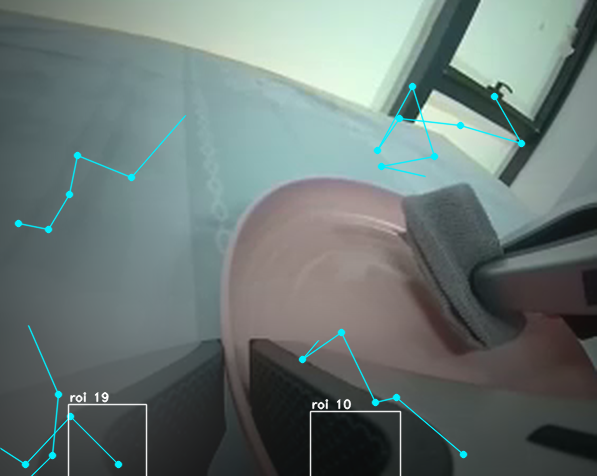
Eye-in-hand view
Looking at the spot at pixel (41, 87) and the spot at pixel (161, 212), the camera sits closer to the spot at pixel (161, 212).
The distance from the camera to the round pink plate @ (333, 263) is 19 cm.
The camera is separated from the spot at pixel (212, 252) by 17 cm.
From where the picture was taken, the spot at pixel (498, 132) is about 138 cm away.
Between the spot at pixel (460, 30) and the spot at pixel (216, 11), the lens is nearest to the spot at pixel (216, 11).
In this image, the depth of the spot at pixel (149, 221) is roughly 16 cm.
